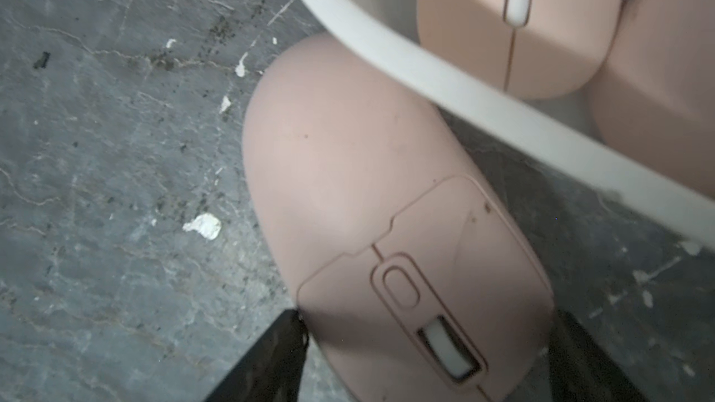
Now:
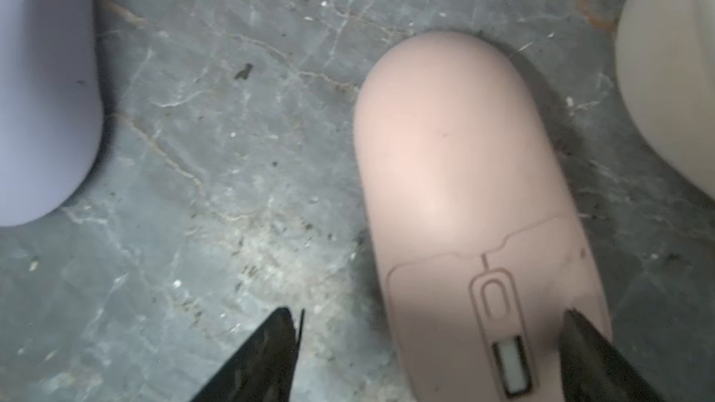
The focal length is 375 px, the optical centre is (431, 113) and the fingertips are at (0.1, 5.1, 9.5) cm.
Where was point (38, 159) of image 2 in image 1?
out of view
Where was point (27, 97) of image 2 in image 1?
out of view
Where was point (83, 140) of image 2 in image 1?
out of view
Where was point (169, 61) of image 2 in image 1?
out of view
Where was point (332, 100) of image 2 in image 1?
[125, 74]
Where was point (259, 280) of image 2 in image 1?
[68, 259]
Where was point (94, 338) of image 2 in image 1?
out of view
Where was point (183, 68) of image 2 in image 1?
out of view
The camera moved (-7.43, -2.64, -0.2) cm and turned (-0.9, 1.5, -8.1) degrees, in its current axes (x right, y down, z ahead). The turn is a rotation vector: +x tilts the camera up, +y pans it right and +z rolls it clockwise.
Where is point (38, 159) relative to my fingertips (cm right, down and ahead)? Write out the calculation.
Same point in image 1: out of view, so can't triangulate
Depth by eye ≈ 11.8 cm
Right of the camera ≈ -12.4 cm
Down from the camera ≈ 1.3 cm
From the fingertips = (right, down, depth) - fingertips = (-12.4, 1.3, 11.8) - (0.1, 5.1, 9.5) = (-12.5, -3.8, 2.3) cm
Between the fingers? no
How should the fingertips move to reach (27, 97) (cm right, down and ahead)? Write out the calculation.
Same point in image 1: out of view, so can't triangulate
Depth by eye ≈ 11.5 cm
Right of the camera = (x - centre x) * depth / focal length = (27 - 431) * 11.5 / 375 = -12.4 cm
Down from the camera = (y - centre y) * depth / focal length = (97 - 113) * 11.5 / 375 = -0.5 cm
From the fingertips = (right, down, depth) - fingertips = (-12.4, -0.5, 11.5) - (0.1, 5.1, 9.5) = (-12.5, -5.6, 2.0) cm
Between the fingers? no
